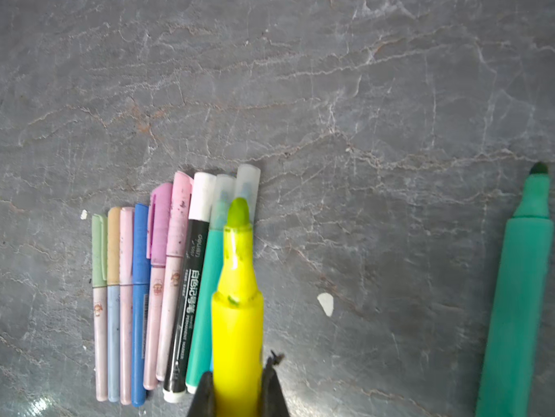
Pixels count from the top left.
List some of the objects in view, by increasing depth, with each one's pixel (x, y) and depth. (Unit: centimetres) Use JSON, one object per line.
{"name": "pink pen", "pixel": [182, 185], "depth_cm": 19.7}
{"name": "pink pen", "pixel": [158, 217], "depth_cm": 20.2}
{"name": "blue pen", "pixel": [141, 267], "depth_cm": 20.4}
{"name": "blue pen", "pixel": [113, 356], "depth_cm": 20.5}
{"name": "pink pen", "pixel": [126, 219], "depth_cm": 21.2}
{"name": "green capped pen", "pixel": [99, 223], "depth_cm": 22.6}

